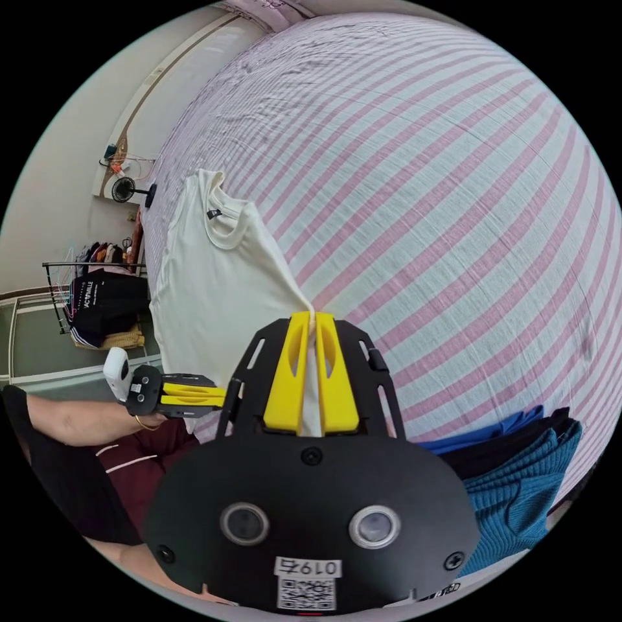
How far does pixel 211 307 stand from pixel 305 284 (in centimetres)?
21.1

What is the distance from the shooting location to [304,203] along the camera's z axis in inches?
7.83

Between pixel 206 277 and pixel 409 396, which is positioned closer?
pixel 409 396

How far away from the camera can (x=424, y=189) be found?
0.127 meters

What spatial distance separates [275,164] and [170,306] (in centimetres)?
49.6

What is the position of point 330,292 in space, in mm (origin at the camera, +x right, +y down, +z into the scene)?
(18, -24, 188)

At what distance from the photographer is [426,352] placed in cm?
14.1

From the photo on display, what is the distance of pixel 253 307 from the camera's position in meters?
0.243

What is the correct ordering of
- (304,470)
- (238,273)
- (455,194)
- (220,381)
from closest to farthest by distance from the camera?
(304,470) → (455,194) → (238,273) → (220,381)

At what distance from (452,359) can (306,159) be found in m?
0.285

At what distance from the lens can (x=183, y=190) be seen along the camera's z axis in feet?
1.457

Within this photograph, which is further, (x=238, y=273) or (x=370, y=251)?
(x=238, y=273)

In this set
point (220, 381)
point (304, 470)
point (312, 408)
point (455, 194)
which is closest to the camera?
point (304, 470)

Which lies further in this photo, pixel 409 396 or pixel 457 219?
pixel 409 396

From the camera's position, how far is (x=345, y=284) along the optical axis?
0.588ft

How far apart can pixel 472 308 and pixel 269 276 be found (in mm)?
219

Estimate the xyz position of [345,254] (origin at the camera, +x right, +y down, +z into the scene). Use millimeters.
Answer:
(32, -62, 177)

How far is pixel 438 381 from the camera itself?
0.135 m

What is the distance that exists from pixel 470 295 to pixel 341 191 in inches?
6.50

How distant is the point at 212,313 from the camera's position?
1.009ft

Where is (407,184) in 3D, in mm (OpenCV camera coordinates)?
(91, -126, 134)

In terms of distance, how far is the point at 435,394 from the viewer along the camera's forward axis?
136mm

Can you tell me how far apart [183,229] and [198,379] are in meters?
0.388
